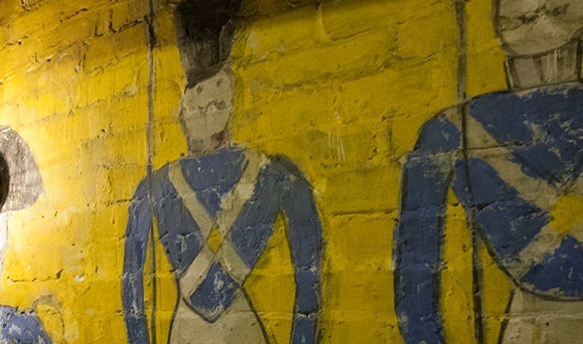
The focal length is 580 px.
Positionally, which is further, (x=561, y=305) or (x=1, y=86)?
(x=1, y=86)

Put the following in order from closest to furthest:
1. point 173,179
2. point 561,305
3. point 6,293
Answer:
point 561,305, point 173,179, point 6,293

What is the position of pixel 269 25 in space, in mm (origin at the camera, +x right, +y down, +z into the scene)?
(-72, -472, 1951)

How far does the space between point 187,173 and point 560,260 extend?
1.20 m

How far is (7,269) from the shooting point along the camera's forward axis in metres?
2.47

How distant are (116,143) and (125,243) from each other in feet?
1.23

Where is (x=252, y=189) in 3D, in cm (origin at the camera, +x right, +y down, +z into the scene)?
(-13, 6, 188)

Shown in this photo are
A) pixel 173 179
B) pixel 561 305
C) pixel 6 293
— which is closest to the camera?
pixel 561 305

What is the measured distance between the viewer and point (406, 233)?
163cm

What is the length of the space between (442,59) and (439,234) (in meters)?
0.48

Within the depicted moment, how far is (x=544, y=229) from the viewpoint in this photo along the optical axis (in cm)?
146

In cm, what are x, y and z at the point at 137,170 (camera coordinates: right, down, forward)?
(-56, 0, 213)

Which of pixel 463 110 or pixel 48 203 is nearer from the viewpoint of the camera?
pixel 463 110

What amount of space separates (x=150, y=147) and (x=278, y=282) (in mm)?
712

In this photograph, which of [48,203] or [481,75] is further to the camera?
[48,203]

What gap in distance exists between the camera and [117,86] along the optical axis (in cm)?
223

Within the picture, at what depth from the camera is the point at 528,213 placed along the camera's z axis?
4.88 feet

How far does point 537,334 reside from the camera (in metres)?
1.44

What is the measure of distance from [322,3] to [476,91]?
0.57 metres

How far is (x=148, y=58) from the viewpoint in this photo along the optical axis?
218cm

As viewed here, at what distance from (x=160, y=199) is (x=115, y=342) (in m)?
0.56

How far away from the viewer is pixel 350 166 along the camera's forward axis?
5.69 ft

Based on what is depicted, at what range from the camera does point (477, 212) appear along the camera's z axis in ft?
5.06
